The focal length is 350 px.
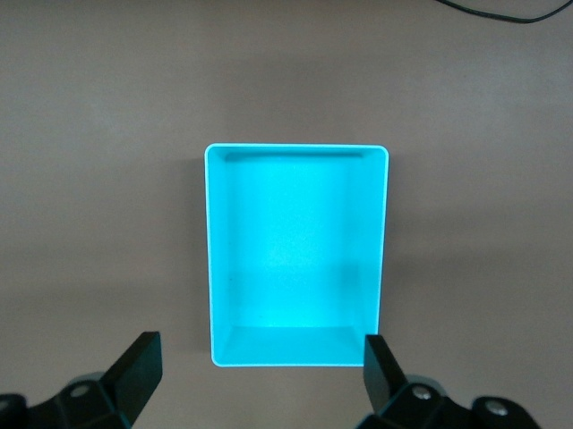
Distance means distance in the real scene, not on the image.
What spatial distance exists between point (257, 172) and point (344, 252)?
0.625 feet

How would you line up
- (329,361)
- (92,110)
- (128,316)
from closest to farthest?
(329,361) → (92,110) → (128,316)

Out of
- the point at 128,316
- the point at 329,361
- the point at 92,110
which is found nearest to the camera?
the point at 329,361

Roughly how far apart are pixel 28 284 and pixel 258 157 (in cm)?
44.0

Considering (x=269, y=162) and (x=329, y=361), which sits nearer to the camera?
(x=329, y=361)

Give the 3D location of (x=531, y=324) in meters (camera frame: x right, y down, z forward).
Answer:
(0.421, 0.190, 0.596)

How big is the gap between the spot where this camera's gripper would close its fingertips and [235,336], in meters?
0.417

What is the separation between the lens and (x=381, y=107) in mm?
537

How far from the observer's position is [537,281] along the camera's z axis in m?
0.584

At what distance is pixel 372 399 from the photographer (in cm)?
13.4

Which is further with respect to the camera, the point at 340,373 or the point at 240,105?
the point at 340,373

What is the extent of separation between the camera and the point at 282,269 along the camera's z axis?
57.0 cm

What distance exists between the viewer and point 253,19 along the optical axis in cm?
51.5

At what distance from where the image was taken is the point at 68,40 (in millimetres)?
516

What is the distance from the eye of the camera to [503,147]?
549 mm

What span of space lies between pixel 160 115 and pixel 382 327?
50.3cm

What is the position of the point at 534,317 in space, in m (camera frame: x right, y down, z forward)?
(0.425, 0.177, 0.594)

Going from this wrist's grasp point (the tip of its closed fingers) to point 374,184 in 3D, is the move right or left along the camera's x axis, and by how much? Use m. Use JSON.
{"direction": "right", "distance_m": 0.134}

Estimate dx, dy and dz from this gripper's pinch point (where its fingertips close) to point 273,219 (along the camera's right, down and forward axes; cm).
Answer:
(-1.4, -5.4, 39.4)

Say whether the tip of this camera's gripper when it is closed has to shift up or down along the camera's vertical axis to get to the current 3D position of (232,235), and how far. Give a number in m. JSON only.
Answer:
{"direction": "up", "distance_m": 0.028}

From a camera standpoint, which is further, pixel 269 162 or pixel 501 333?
pixel 501 333

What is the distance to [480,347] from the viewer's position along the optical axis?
1.970 feet

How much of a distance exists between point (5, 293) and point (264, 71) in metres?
0.563

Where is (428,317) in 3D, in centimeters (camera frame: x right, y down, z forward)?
(23.9, 17.5, 59.1)

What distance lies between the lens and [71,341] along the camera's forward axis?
59.1 cm

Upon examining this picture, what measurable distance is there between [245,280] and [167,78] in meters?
0.340

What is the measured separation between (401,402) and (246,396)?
58.3 cm
